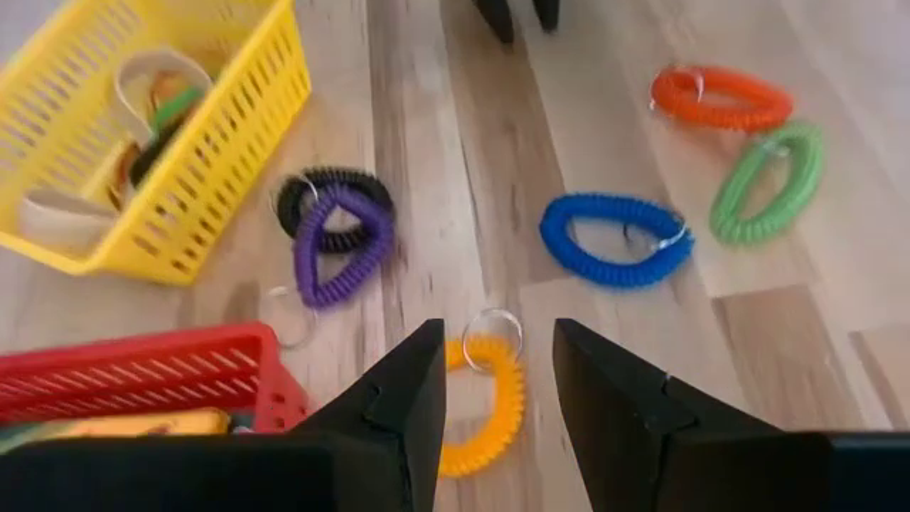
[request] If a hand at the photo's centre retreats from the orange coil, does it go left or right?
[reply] left
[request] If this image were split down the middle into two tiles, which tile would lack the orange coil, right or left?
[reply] left
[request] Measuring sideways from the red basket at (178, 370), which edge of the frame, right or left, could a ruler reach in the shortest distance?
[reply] left
